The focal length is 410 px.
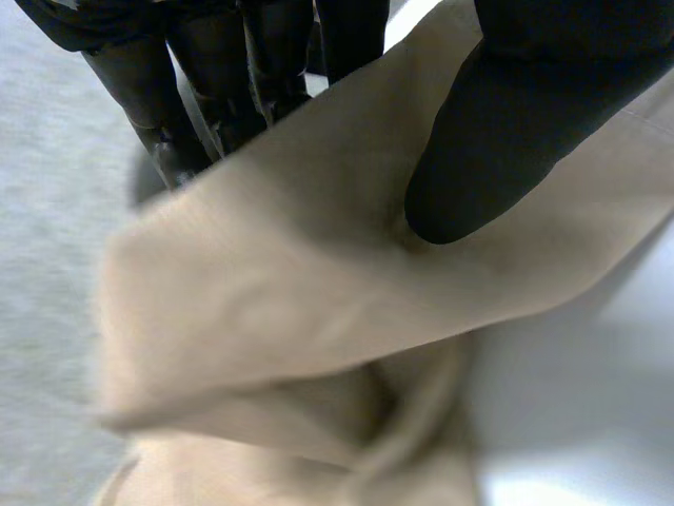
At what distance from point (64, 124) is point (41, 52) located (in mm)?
134

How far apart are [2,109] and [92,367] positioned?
1.377 feet

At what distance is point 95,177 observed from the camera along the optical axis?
2.208 ft

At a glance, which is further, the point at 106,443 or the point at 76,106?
the point at 76,106

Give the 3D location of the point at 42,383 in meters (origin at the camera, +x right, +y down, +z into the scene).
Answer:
(-0.405, 0.174, 0.561)

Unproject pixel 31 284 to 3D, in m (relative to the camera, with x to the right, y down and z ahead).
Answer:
(-0.440, 0.039, 0.587)

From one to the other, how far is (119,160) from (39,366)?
0.346 meters

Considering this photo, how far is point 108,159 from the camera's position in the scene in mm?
693

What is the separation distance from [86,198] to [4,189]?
0.340ft

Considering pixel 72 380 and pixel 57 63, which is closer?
pixel 72 380

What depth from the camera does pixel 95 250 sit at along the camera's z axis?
64.4 centimetres

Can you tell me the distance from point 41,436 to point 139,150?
46.6 centimetres

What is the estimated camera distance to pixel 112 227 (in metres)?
0.667

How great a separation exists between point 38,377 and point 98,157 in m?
0.354

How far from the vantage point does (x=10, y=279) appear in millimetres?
574

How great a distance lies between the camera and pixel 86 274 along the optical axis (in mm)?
628

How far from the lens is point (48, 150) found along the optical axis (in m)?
0.648

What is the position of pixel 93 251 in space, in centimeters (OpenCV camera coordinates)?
(-38.3, -0.8, 64.2)

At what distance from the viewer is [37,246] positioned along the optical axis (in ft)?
1.979

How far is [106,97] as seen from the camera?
2.366 ft
